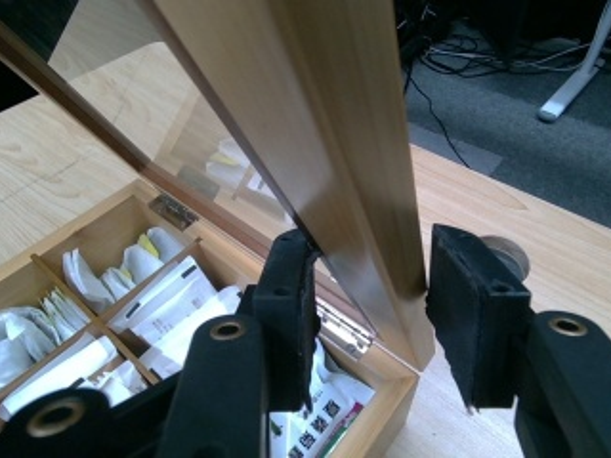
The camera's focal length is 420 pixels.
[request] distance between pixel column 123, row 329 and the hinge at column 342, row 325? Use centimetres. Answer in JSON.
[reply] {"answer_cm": 12}
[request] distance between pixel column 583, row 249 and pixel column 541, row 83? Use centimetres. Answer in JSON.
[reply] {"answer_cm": 161}
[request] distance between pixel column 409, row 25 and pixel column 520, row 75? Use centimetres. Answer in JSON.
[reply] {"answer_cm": 51}
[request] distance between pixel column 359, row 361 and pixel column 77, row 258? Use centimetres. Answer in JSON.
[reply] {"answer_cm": 19}
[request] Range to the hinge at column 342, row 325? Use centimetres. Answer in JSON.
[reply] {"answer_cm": 21}
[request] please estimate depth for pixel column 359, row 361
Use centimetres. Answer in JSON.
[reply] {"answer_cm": 20}
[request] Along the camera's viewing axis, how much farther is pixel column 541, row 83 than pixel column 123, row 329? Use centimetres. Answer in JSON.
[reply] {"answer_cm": 138}
